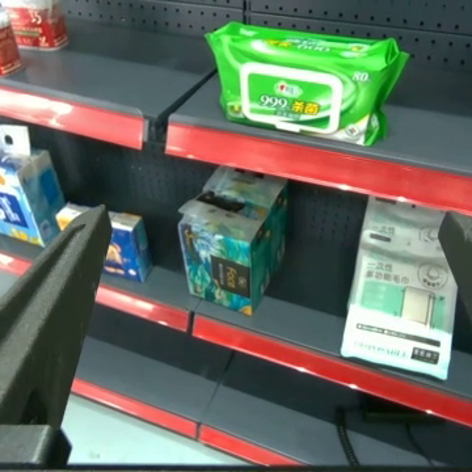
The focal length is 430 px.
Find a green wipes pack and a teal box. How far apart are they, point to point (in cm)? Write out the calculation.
Green wipes pack: at (306, 83), depth: about 45.3 cm
Teal box: at (15, 178), depth: about 78.6 cm
Gap across the image: about 48.8 cm
Depth gap = 78.6 - 45.3 = 33.3 cm
Straight-line distance = sqrt(gap across the image^2 + depth gap^2) = sqrt(48.8^2 + 33.3^2) = 59.1 cm
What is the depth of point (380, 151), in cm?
47.9
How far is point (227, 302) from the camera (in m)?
0.79
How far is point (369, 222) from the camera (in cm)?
79.6
